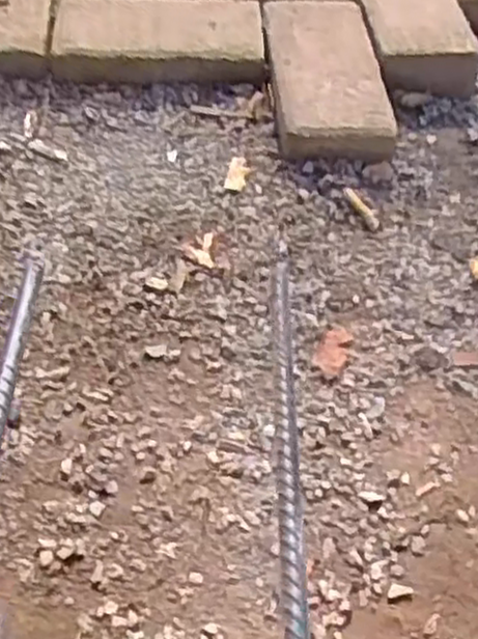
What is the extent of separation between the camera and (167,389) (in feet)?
1.945

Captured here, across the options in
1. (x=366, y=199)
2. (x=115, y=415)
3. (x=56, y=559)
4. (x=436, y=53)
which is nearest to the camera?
(x=56, y=559)

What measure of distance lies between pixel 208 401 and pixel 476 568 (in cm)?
21.8

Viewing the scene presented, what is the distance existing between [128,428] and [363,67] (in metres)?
0.436

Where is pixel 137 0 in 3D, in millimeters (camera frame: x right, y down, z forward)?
(-104, -326, 813)

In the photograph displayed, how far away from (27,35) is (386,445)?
514 mm

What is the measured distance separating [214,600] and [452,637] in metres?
0.150

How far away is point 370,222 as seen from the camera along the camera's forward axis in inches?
28.17

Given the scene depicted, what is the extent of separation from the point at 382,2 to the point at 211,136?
0.828 feet

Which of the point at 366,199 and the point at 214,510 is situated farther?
the point at 366,199

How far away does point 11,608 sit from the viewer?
19.36 inches

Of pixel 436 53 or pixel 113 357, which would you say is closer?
pixel 113 357

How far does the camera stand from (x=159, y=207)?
70.9 cm

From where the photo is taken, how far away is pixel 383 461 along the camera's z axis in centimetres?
56.0

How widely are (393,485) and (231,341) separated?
0.167 m

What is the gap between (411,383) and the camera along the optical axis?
603 millimetres

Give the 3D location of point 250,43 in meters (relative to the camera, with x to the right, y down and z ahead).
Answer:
(0.011, -0.273, 0.787)

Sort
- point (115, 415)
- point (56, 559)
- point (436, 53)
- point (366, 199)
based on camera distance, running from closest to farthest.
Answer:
point (56, 559), point (115, 415), point (366, 199), point (436, 53)

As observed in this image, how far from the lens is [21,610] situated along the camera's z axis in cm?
49.1

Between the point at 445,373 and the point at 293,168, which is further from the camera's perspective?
the point at 293,168

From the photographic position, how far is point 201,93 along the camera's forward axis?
2.557 feet

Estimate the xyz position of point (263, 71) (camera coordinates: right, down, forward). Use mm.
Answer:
(24, -244, 780)

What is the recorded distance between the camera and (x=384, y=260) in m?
0.689
